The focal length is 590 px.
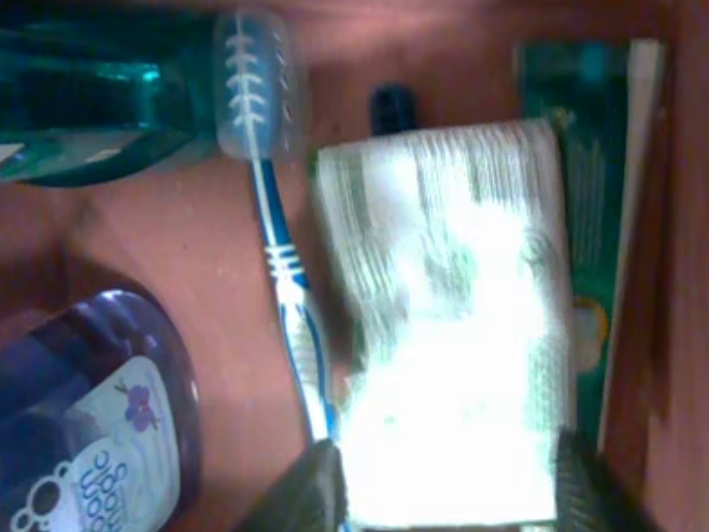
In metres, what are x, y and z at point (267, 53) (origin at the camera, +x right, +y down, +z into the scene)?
(-0.021, -0.053, 0.148)

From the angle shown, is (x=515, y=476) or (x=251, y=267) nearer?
(x=515, y=476)

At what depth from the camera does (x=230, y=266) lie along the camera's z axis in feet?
0.620

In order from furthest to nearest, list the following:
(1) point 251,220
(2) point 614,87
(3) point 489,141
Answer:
(1) point 251,220, (2) point 614,87, (3) point 489,141

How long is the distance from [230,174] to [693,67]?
12.8 cm

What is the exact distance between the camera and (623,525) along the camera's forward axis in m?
0.062

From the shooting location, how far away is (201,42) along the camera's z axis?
6.01 inches

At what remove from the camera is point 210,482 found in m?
0.213

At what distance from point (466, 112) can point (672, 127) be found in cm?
5.2

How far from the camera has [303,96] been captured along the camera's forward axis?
162 mm

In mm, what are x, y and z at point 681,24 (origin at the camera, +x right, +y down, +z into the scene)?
(78, -58, 130)

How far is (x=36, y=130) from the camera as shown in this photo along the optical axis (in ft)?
0.390

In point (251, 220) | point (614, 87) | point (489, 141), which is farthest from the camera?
point (251, 220)

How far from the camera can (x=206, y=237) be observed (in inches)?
7.44

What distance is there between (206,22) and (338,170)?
6.5 cm

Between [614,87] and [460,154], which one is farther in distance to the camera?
[614,87]

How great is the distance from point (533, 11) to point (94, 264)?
0.159m

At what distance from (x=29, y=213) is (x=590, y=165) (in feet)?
0.571

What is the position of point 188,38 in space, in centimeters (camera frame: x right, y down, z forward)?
(-4.1, -5.8, 15.2)

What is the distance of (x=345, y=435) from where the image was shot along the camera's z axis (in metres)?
0.128

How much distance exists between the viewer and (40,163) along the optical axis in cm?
13.4

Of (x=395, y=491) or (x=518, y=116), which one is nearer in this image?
(x=395, y=491)

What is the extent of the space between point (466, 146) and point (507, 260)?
0.077 feet
